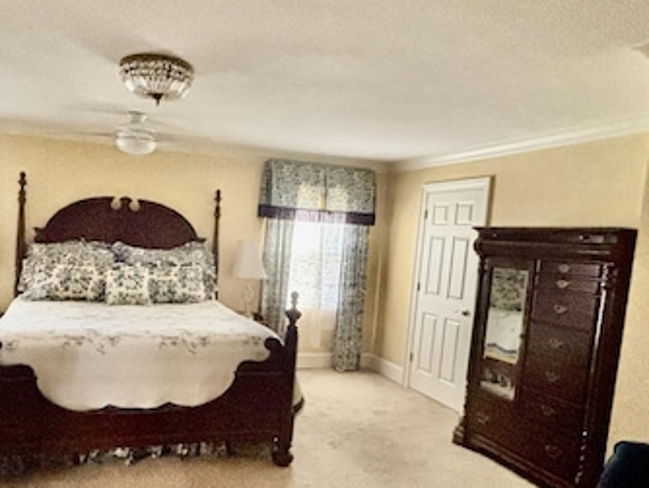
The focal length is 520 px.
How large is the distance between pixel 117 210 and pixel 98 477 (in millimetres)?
2518

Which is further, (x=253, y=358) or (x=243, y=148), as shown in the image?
(x=243, y=148)

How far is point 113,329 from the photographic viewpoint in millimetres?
2845

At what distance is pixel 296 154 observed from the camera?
209 inches

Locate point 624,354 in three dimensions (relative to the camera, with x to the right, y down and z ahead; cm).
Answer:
(124, 48, 244)

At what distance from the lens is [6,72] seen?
2.70m

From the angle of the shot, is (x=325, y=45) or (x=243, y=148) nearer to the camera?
(x=325, y=45)

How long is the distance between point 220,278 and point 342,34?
3.20 m

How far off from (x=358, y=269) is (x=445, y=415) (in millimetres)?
1698

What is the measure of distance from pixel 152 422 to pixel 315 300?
2815 mm

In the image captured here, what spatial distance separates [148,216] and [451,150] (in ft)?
9.00

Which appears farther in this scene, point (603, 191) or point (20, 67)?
point (603, 191)

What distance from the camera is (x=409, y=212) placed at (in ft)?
18.0

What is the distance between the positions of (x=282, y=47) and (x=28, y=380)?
6.83 feet

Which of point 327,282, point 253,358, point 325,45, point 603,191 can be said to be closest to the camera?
point 325,45

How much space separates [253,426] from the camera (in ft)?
9.93

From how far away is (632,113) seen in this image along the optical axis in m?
3.46

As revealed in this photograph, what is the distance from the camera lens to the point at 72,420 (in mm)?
2571

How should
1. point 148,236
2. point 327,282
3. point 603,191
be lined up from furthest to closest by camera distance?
point 327,282 → point 148,236 → point 603,191

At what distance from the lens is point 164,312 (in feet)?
11.8

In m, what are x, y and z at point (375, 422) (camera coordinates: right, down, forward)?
(0.36, 1.39, 4.04)

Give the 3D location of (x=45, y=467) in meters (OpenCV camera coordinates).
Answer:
(-1.57, 1.26, 2.63)

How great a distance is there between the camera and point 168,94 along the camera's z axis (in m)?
2.57
